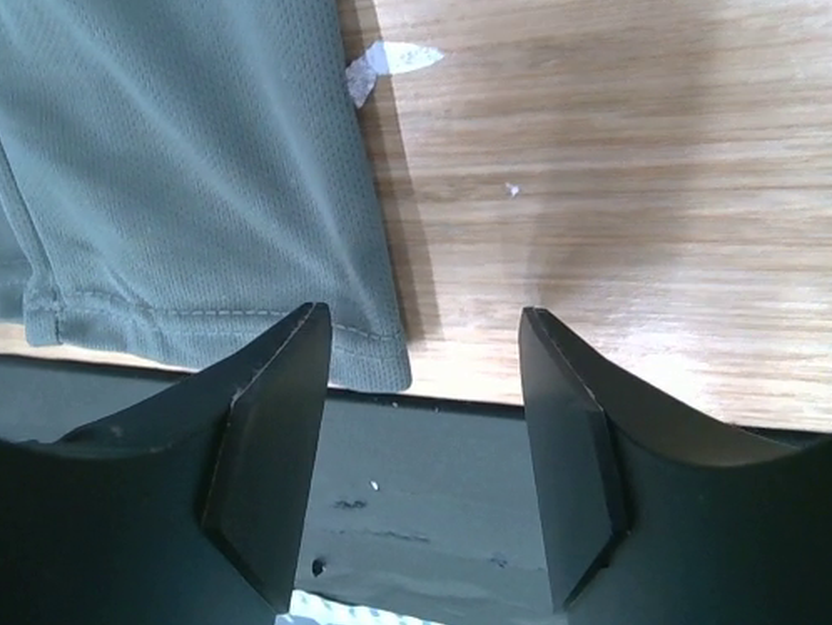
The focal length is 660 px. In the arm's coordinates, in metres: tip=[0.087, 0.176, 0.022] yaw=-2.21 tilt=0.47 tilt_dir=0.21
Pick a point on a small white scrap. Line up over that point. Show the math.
Small white scrap: pixel (390, 62)
Spot straight below the gripper: (443, 290)
Error right in the picture ≈ -0.012 m
Error up in the picture ≈ 0.055 m
Picture right, in the arm's axes = (cos(yaw), sin(yaw)) = (cos(-2.21), sin(-2.21)) = (-0.597, -0.803)
Picture up, in the arm's axes = (-sin(yaw), cos(yaw)) = (0.803, -0.597)
Move = error right × picture right + error up × picture up = -0.012 × (-0.597, -0.803) + 0.055 × (0.803, -0.597) = (0.051, -0.023) m
Goal = tip + move = (0.087, 0.176) + (0.051, -0.023) = (0.138, 0.153) m
Length of the move = √(0.051² + (-0.023)²) = 0.056 m
Lined up before moving (within 0.02 m)? 0.056 ≥ 0.02, so no
